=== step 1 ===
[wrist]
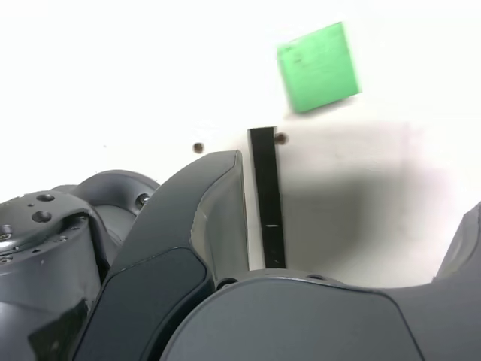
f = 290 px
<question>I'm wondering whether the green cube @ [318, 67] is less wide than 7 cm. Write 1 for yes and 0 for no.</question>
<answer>1</answer>
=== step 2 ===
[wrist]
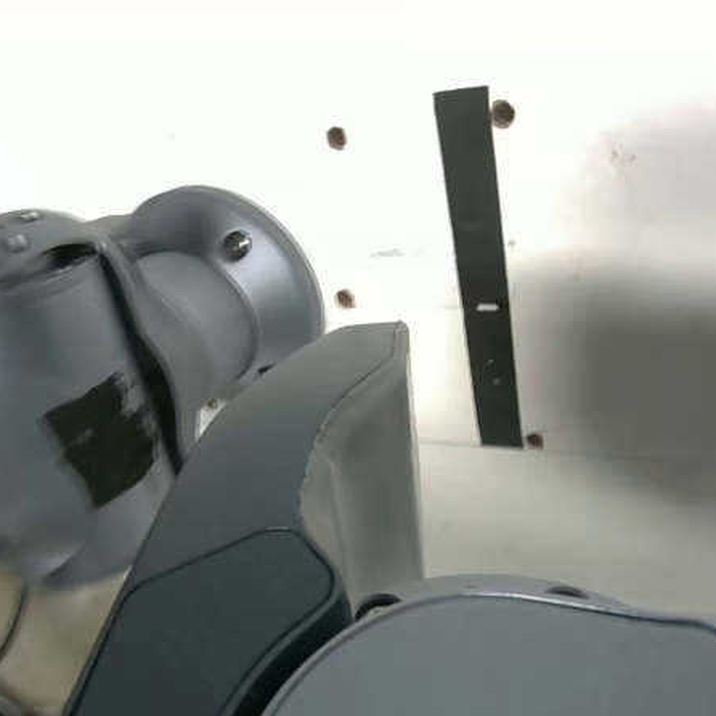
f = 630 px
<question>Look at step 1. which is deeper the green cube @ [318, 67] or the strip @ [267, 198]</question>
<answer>The strip sits farther back.</answer>
